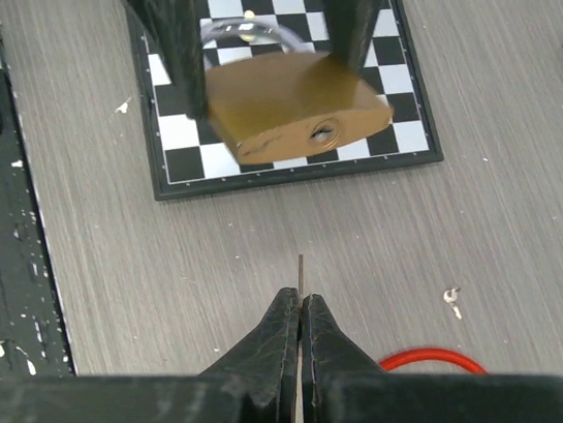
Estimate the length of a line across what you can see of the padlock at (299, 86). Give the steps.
Actual span ≈ 6.5 cm
Opposite edges: (206, 95), (364, 80)
Span in pixels = √((364 - 206)² + (95 - 80)²) = 159 px
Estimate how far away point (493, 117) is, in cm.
55.3
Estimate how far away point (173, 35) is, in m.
0.15
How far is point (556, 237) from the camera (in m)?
0.54
